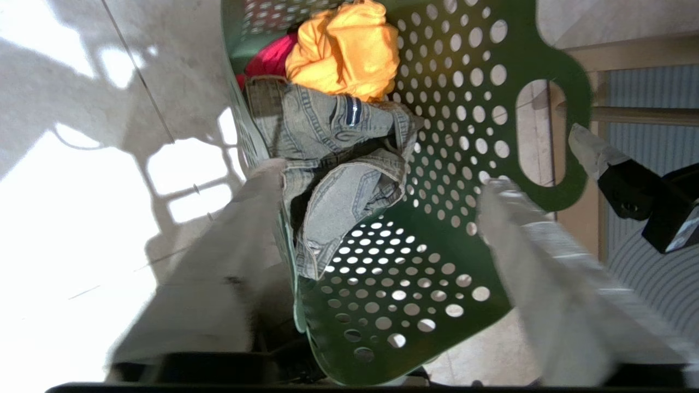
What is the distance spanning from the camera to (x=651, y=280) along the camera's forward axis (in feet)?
2.306

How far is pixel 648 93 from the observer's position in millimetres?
546

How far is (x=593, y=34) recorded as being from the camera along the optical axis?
570 mm

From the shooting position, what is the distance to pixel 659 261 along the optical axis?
680 mm

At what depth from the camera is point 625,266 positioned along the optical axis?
0.734m

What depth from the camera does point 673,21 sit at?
1.564 feet

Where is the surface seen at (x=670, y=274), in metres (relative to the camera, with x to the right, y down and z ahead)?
(0.605, 0.137, 0.663)

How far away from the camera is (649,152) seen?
1.910 feet

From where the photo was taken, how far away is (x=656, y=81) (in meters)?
0.530

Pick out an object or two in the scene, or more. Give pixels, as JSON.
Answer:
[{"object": "clothes", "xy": [333, 148]}]

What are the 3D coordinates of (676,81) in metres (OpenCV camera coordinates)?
(0.474, -0.176, 0.510)
